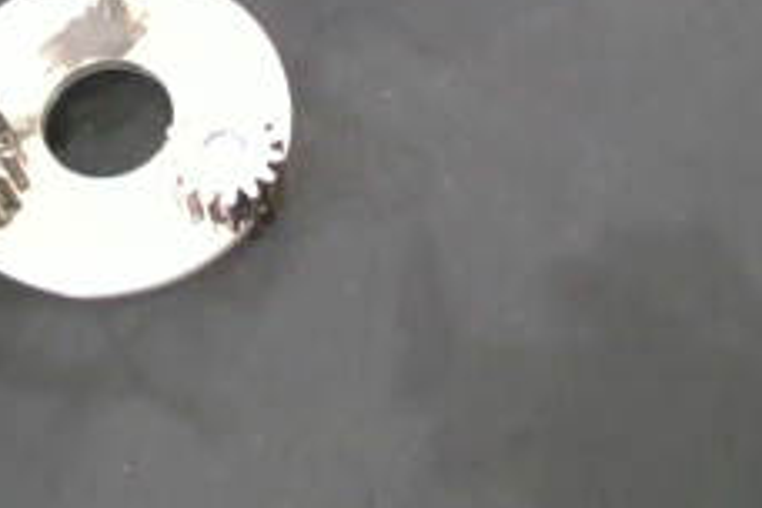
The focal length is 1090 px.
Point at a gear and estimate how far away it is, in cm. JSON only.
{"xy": [228, 188], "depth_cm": 38.0}
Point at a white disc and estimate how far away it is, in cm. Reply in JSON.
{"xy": [101, 238], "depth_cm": 39.1}
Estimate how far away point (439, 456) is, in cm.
36.1
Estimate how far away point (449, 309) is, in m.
0.384
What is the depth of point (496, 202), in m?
0.403
